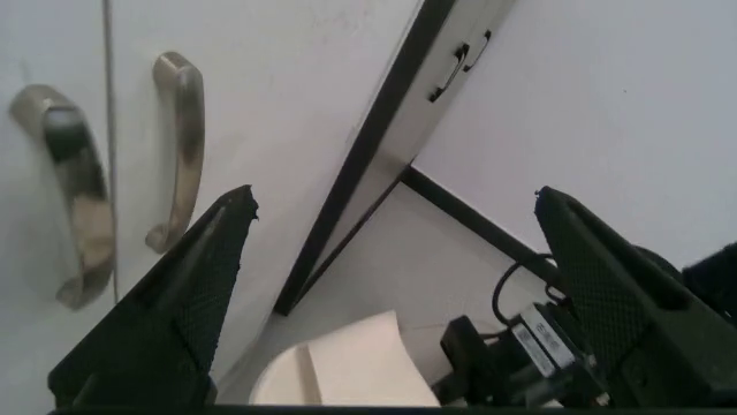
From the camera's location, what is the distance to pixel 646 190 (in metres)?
0.783

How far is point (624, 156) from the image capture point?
75.0 centimetres

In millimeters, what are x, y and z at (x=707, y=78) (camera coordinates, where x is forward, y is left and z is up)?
(686, -634, 243)

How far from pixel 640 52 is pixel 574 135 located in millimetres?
176

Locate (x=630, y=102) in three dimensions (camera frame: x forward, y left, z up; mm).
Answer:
(699, -500, 204)

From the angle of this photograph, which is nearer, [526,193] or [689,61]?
[689,61]

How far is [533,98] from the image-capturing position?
2.485 ft

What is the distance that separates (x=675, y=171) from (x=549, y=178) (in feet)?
0.765

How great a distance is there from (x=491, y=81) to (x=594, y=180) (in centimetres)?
31.2

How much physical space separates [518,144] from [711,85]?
349 mm

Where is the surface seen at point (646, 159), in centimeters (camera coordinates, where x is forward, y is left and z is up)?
(74.6, -56.6, 10.1)

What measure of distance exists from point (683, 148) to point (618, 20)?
280 mm

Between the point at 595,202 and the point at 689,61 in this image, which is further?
the point at 595,202

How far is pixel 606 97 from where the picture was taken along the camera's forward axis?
0.708 meters

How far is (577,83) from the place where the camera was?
71.5cm

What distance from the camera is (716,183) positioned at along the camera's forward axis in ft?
2.559

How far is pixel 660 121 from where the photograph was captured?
0.702 meters

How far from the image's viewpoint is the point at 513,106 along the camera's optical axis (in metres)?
0.780

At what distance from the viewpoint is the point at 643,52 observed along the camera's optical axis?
663 millimetres

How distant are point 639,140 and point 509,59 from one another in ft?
0.986
